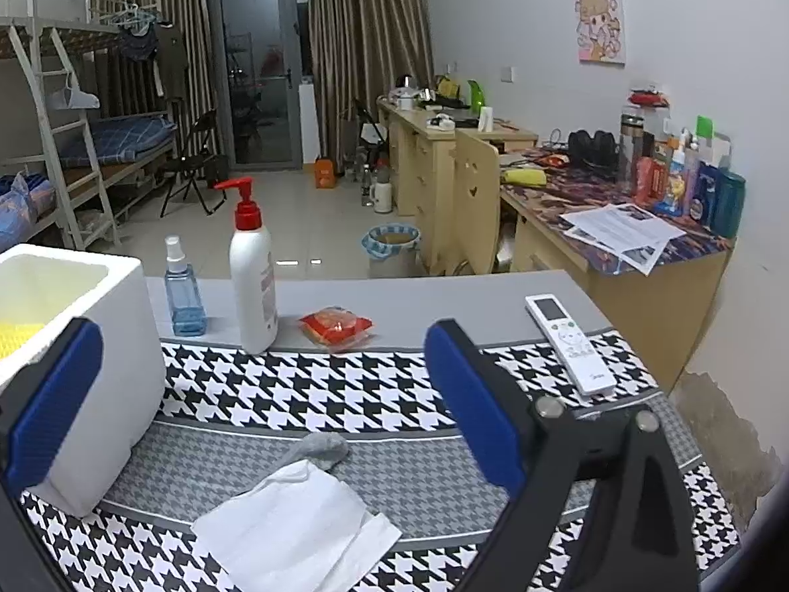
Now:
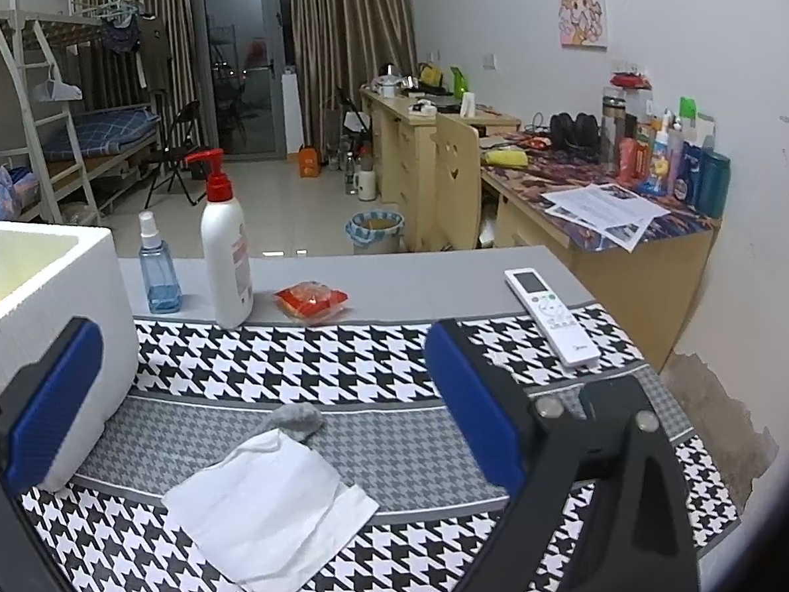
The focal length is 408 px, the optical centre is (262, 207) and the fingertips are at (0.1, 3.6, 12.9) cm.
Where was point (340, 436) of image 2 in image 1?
[365, 464]
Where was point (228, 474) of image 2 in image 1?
[257, 504]
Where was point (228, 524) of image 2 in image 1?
[257, 552]
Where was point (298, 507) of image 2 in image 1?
[326, 535]
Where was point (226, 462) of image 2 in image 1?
[255, 491]
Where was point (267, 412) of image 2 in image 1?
[293, 440]
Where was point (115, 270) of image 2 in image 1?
[145, 299]
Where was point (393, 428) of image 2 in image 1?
[416, 457]
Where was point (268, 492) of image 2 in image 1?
[297, 522]
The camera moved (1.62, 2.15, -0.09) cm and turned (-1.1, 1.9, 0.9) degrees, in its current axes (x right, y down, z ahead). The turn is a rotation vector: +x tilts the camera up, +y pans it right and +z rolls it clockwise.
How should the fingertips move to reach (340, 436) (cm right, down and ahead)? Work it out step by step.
Same point in image 1: (365, 464)
Lens distortion: too large to triangulate
Estimated depth: about 29.5 cm
Right of the camera: about 6.4 cm
Down from the camera: about 19.0 cm
From the fingertips = (right, down, depth) - fingertips = (6.4, 19.0, 29.5) - (0.1, 3.6, 12.9) = (6.3, 15.4, 16.6) cm
Between the fingers? no
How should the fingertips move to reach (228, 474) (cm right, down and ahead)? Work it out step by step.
Same point in image 1: (257, 504)
Lens distortion: too large to triangulate
Estimated depth: about 24.7 cm
Right of the camera: about -2.4 cm
Down from the camera: about 19.3 cm
From the fingertips = (right, down, depth) - fingertips = (-2.4, 19.3, 24.7) - (0.1, 3.6, 12.9) = (-2.5, 15.7, 11.8) cm
Between the fingers? no
